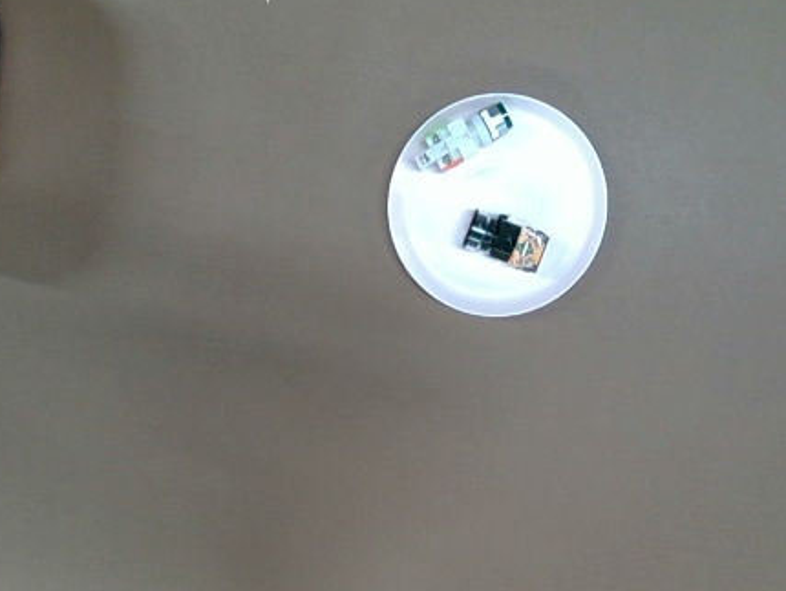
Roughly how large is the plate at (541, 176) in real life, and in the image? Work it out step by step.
Physical span ~ 18.3 cm
Edge pixels: (497, 94), (497, 315)
Apparent span = 315 - 94 = 221 px
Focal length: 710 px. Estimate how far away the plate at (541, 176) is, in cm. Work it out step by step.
Depth = focal length * physical span / apparent span = 710 * 18.3 / 221 = 58.8 cm
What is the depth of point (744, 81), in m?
0.58
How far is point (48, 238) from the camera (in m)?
0.64
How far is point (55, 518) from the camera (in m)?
0.70
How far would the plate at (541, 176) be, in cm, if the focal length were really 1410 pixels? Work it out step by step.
Depth = focal length * physical span / apparent span = 1410 * 18.3 / 221 = 116.8 cm
